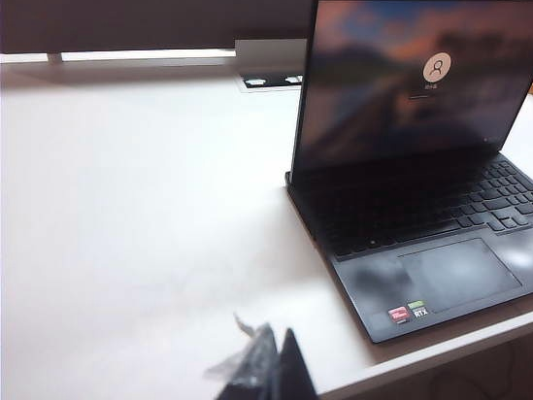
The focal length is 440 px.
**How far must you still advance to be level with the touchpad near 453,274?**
31.0 cm

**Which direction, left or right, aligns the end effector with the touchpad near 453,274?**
right

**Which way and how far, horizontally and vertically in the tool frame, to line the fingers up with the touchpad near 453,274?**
right: 15.6 cm; down: 26.2 cm

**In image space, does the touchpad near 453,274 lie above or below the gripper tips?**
above

